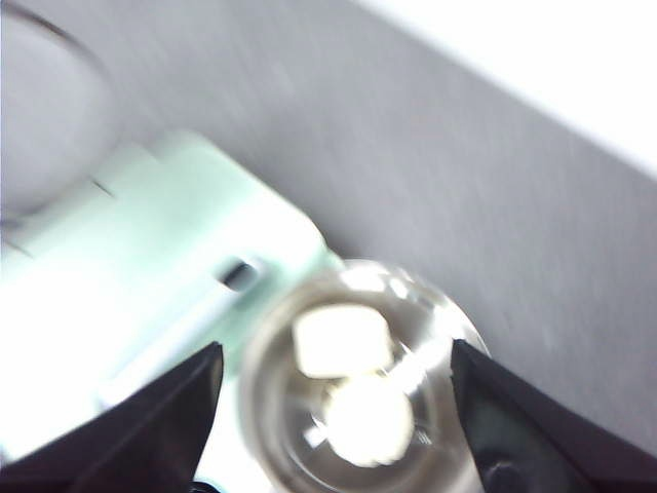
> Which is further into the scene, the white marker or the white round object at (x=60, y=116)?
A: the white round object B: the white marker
A
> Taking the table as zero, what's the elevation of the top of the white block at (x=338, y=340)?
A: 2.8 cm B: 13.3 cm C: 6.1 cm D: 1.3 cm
B
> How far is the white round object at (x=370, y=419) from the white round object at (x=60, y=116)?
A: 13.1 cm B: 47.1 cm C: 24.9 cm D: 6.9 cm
B
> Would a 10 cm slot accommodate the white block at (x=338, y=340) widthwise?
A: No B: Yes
B
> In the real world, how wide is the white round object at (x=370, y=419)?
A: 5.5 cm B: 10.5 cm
A
